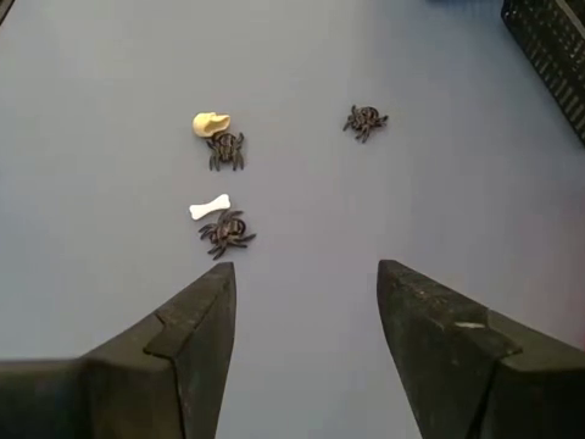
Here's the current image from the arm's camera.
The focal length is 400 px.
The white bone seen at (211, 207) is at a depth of 243 millimetres.
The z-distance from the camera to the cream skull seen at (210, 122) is 259 millimetres.
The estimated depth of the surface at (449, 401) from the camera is 75 millimetres.
